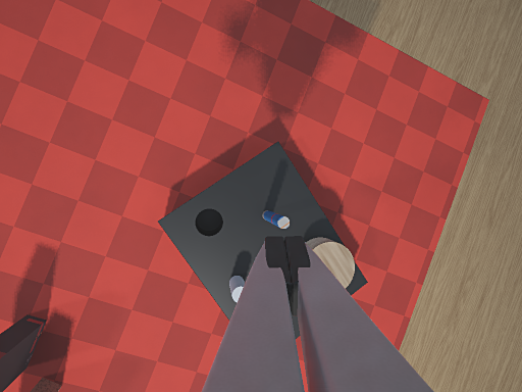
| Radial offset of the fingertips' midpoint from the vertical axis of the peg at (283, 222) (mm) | 14 |
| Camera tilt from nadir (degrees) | 11 |
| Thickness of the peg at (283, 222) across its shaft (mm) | 8 |
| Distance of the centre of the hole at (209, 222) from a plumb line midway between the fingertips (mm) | 35 |
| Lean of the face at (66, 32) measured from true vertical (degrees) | 90 |
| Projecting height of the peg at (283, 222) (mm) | 51 |
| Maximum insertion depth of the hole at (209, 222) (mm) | 28 |
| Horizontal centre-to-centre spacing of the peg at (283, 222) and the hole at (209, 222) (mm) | 46 |
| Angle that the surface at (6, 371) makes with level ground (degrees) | 90 |
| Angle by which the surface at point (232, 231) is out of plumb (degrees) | 90 |
